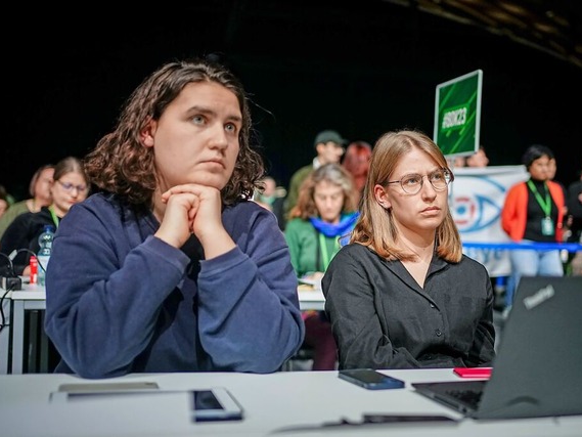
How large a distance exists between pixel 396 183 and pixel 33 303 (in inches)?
64.7

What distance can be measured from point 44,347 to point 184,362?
2.29 m

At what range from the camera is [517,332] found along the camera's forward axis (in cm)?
98

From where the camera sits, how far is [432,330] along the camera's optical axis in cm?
188

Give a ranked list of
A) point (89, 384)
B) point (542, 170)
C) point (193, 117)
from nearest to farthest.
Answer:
point (89, 384) → point (193, 117) → point (542, 170)

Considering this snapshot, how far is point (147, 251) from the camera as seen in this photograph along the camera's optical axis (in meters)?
1.31

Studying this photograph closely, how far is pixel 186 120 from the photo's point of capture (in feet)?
4.74

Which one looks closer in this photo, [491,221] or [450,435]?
[450,435]

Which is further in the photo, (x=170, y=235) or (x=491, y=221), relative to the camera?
(x=491, y=221)

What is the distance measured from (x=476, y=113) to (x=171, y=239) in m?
2.64

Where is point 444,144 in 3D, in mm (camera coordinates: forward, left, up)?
(4011, -913, 438)

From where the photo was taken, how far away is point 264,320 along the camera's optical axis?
1.37 meters

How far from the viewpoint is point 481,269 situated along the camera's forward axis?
209 cm

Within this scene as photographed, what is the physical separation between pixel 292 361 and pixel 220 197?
296 centimetres

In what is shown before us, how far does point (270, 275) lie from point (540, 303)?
26.7 inches

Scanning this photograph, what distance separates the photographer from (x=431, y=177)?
2.03 meters

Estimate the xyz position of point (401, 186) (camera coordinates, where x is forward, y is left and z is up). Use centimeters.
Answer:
(202, -33, 10)

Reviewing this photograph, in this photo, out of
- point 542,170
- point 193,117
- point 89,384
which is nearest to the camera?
point 89,384

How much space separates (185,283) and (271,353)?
0.27m

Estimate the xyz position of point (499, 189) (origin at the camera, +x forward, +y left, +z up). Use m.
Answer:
(6.82, -2.11, 0.29)

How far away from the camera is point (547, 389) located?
1.02 m

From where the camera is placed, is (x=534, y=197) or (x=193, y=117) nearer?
(x=193, y=117)

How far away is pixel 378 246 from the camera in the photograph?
2010 mm
